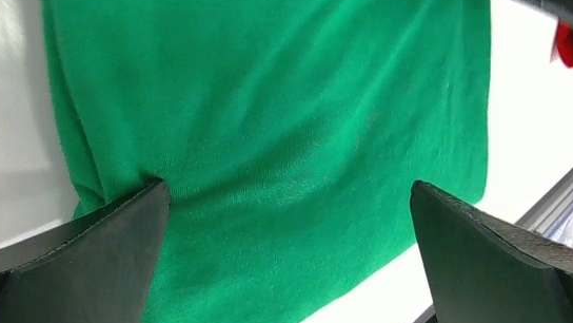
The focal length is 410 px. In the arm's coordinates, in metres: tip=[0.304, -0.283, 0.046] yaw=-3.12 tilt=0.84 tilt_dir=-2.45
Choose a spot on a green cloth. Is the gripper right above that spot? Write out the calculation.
Green cloth: at (265, 46)
Spot straight below the gripper: (245, 170)
Offset right in the image ≈ 0.013 m
Offset up in the image ≈ 0.047 m
Image right, in the arm's axes = (cos(yaw), sin(yaw)) = (cos(-3.12), sin(-3.12)) = (-1.000, -0.022)
Image up, in the arm's axes = (-sin(yaw), cos(yaw)) = (0.022, -1.000)
Move = offset right * image right + offset up * image up = 0.013 * (-1.000, -0.022) + 0.047 * (0.022, -1.000) = (-0.012, -0.047) m
New position = tip + move = (0.304, -0.283) + (-0.012, -0.047) = (0.292, -0.330) m
Distance to move = sqrt((-0.012)^2 + (-0.047)^2) = 0.049 m
Lined up (within 0.02 m)? 0.049 >= 0.02, so no
